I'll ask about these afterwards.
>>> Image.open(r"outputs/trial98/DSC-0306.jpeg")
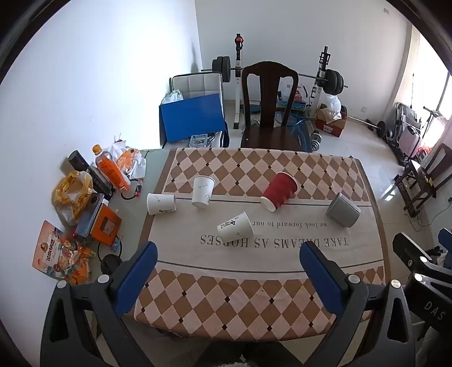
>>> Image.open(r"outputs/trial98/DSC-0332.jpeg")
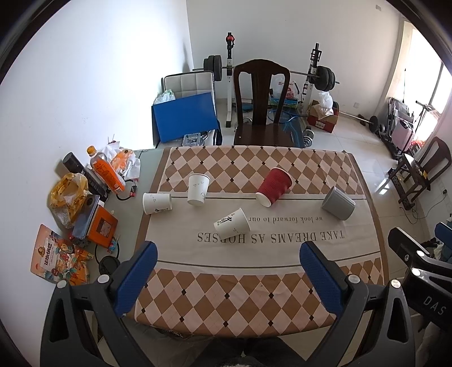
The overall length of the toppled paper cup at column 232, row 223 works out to 3.6 in.
